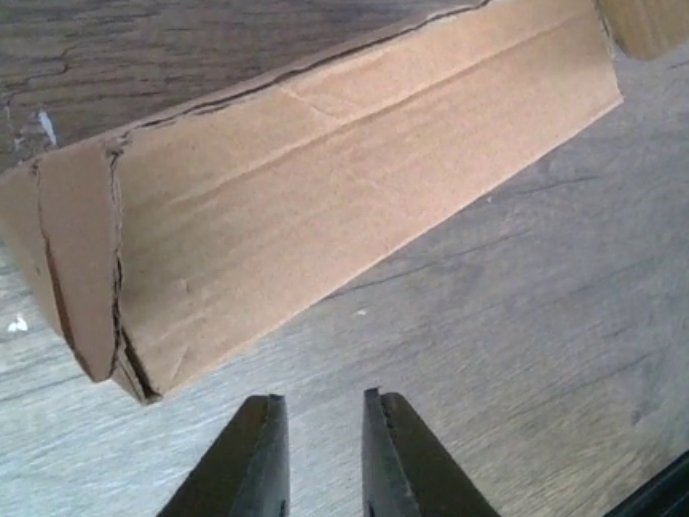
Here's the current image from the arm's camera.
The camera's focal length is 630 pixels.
gripper lateral delta to the box seen at (x=168, y=236) ... left: 3.0 cm
the box seen at (x=168, y=236) forward distance from tips along the tool axis ... 3.5 cm
Image vertical correction to aim the fingers at the box seen at (x=168, y=236) ... up
